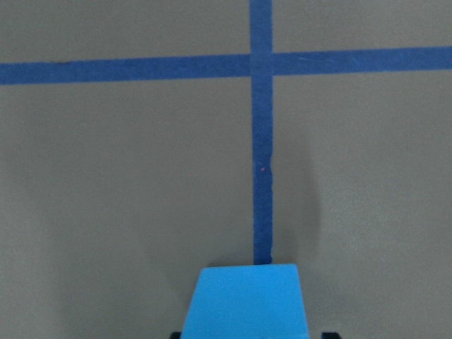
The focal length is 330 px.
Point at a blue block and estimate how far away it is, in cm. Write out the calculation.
Location: (239, 301)
Endpoints: (191, 301), (301, 301)
Apparent span = 301 - 191 = 110 px
Physical span ~ 4.6 cm
Depth = focal length * physical span / apparent span = 330 * 4.6 / 110 = 13.8 cm
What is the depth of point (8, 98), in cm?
15.7
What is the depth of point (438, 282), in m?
0.17
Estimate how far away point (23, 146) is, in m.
0.16
